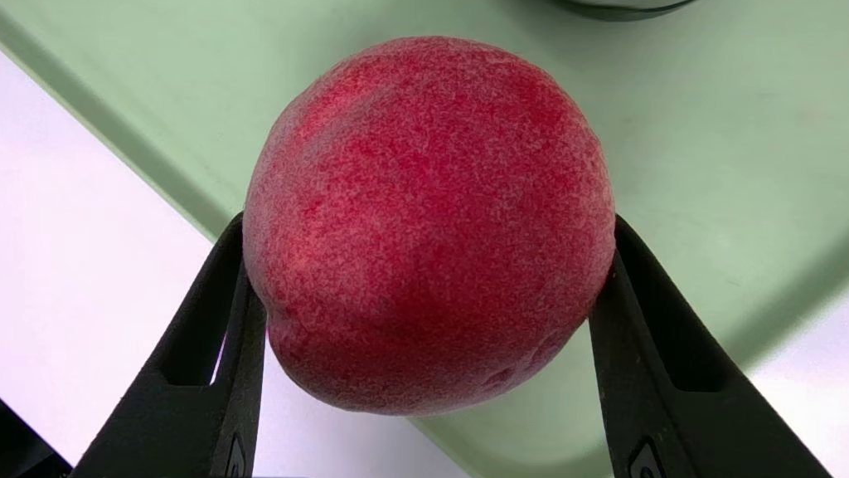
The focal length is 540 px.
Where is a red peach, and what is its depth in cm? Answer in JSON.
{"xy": [428, 225], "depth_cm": 8.2}
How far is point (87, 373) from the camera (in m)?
0.23
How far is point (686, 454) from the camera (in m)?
0.07
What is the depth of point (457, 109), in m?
0.09
